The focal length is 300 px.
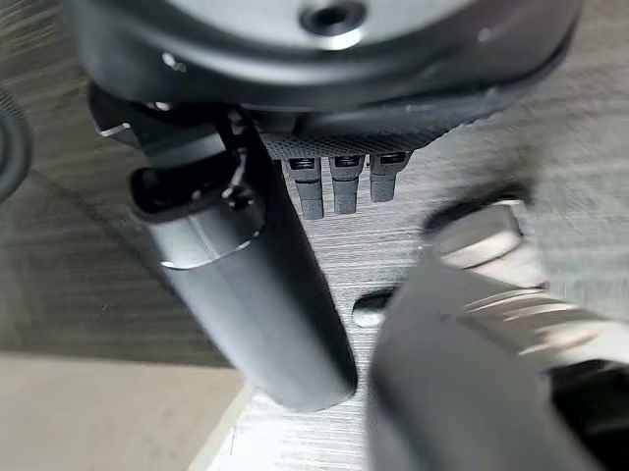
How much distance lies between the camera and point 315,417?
767mm

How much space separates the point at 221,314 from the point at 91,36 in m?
0.058

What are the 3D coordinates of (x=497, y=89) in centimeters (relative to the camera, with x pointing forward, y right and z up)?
(6.2, 3.8, 3.2)

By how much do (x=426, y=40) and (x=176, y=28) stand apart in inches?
1.38

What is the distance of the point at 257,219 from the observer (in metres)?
0.065

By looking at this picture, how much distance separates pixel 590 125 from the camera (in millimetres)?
483

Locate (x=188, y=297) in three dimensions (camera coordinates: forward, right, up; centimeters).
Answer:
(7.2, -3.0, -1.3)

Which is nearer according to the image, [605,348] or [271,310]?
[271,310]

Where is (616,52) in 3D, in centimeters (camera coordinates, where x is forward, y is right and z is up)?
(44.9, 47.4, 30.0)

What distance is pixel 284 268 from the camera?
7.3 centimetres

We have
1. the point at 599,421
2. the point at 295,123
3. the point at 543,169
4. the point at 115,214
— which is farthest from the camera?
the point at 115,214

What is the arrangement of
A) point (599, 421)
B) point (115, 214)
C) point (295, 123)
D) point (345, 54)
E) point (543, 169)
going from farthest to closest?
1. point (115, 214)
2. point (543, 169)
3. point (599, 421)
4. point (295, 123)
5. point (345, 54)

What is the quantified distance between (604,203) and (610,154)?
0.273 feet

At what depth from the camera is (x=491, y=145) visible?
522mm

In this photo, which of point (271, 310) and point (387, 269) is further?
point (387, 269)

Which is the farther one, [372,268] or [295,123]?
[372,268]

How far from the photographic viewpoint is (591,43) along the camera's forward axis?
1.488 ft

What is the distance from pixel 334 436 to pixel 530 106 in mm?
838

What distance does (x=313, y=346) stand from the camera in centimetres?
8.7

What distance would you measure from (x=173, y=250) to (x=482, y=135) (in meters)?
0.593

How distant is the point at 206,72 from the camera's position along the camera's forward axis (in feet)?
0.151

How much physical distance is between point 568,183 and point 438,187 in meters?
0.212

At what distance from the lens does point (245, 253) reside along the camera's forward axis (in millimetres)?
66
